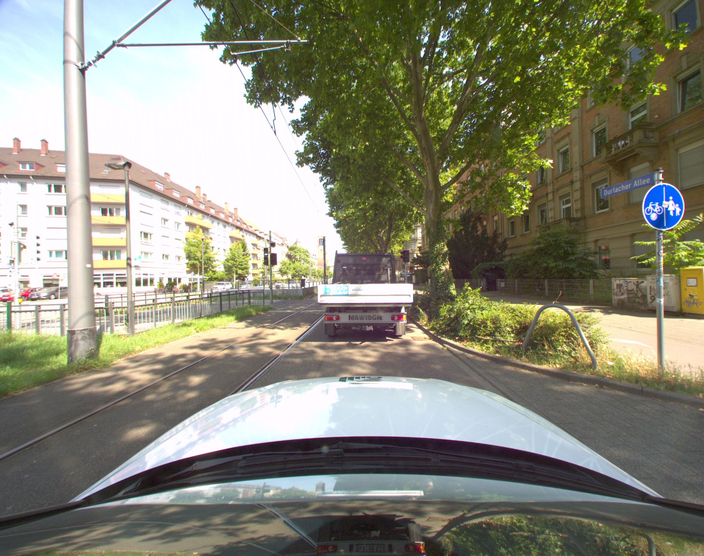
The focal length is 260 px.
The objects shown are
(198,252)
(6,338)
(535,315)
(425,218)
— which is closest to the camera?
(535,315)

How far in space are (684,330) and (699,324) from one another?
0.97m

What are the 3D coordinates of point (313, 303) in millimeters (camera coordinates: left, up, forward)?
(2738, -1667, 16435)

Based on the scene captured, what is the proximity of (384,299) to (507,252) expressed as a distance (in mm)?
26297

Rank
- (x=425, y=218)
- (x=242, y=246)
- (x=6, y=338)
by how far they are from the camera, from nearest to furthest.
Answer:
1. (x=6, y=338)
2. (x=425, y=218)
3. (x=242, y=246)

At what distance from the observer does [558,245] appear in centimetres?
1269

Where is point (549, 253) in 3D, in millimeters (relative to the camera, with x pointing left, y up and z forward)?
(-9798, 1161, 13378)

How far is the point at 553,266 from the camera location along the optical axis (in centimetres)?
1263

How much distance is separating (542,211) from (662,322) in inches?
740

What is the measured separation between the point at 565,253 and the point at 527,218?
13.9 meters

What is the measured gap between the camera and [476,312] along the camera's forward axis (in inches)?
227

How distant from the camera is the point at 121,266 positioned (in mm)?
34939

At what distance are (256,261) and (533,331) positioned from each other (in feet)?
261

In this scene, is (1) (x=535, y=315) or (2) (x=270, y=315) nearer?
(1) (x=535, y=315)

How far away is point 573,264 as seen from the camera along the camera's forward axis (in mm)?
11918

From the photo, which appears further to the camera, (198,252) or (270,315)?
(198,252)

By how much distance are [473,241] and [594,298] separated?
49.2 feet

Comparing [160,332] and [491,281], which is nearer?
[160,332]

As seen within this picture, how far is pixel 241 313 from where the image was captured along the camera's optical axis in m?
10.6

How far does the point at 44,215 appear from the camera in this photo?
3400 cm

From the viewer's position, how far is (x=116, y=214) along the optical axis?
4000 cm

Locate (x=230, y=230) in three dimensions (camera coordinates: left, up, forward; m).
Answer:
(30.97, 11.06, 64.66)

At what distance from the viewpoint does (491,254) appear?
974 inches
